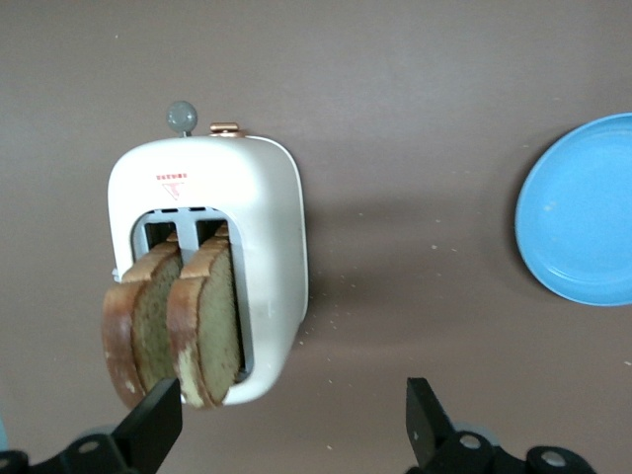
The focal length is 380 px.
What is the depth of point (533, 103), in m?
0.39
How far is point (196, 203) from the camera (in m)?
0.28
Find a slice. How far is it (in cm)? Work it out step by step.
Location: (202, 326)
Endpoints: (195, 254), (211, 407)
Size in the image = sqrt((211 - 195)^2 + (407 - 254)^2) = 154 px
Physical size ≈ 10.2 cm
Depth = focal length * physical size / size in the image = 380 * 10.2 / 154 = 25.2 cm
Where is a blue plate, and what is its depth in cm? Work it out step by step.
Location: (574, 214)
Endpoints: (573, 131), (573, 300)
Size in the image = 300 - 131 = 169 px
Physical size ≈ 18.0 cm
Depth = focal length * physical size / size in the image = 380 * 18.0 / 169 = 40.5 cm
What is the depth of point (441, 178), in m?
0.42
